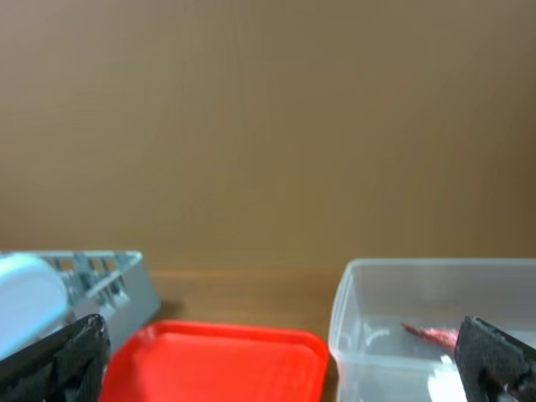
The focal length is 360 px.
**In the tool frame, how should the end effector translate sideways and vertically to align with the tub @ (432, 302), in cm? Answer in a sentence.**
To center the tub @ (432, 302) on the tool axis, the gripper moves 19.0 cm to the right and 23.9 cm down.

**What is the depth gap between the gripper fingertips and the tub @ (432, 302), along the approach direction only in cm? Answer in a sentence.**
The forward offset of the tub @ (432, 302) from the gripper's fingertips along the tool axis is 29.6 cm.

